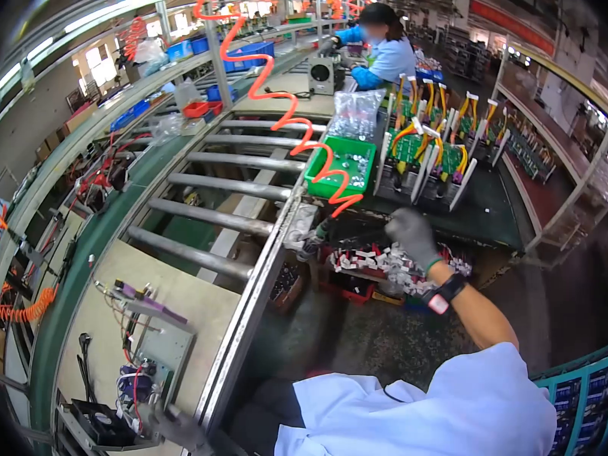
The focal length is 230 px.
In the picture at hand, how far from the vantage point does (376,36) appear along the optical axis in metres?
1.10

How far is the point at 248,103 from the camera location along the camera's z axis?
49.36 inches

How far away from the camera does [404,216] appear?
473 millimetres

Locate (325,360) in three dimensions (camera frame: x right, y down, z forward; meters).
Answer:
(0.102, 0.678, 1.054)

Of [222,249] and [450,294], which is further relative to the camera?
[222,249]

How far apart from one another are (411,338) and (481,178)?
2.989 ft

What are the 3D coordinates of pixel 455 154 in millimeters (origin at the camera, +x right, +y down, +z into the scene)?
(469, -234, 593)

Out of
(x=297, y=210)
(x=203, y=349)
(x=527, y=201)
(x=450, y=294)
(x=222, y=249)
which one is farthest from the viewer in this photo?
(x=527, y=201)

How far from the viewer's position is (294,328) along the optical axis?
3.967 ft

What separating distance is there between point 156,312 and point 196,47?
4.009ft

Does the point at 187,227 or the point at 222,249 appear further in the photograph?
the point at 187,227

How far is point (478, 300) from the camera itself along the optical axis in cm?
32.5

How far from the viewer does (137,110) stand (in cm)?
140.5

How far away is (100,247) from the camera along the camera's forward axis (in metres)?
0.64

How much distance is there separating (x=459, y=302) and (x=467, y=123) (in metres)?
0.85

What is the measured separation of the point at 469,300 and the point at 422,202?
36.9 centimetres

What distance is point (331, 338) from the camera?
114.5 centimetres

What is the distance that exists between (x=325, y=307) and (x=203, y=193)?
1.32 metres

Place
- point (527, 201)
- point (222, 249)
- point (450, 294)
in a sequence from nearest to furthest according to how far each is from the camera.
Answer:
1. point (450, 294)
2. point (222, 249)
3. point (527, 201)

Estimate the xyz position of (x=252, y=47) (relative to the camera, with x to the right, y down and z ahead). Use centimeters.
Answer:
(-61.4, -205.8, 203.0)

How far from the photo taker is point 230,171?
1718 mm

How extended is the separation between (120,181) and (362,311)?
55.45 inches

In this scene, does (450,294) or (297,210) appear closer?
(450,294)
